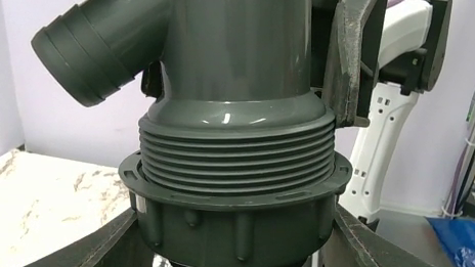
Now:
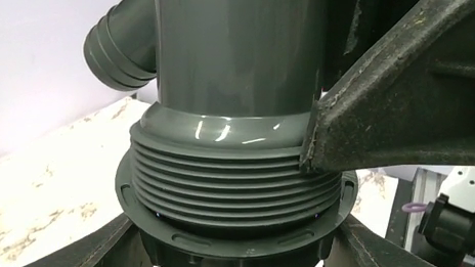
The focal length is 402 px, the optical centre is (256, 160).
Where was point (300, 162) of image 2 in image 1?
moved
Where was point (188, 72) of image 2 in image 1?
moved
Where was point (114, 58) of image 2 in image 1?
moved
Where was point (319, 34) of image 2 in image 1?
moved
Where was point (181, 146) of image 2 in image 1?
moved
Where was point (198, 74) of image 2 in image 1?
moved
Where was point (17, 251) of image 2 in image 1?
out of view
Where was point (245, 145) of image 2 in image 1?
moved
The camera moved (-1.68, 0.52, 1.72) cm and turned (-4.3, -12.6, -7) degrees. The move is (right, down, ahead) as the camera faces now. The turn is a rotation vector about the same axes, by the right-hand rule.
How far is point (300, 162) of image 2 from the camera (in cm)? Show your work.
In image 1: it moved, so can't triangulate
Depth by eye ~ 9.0 cm
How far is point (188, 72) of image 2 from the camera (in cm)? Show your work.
In image 1: it moved, so can't triangulate
Depth by eye ~ 9.5 cm
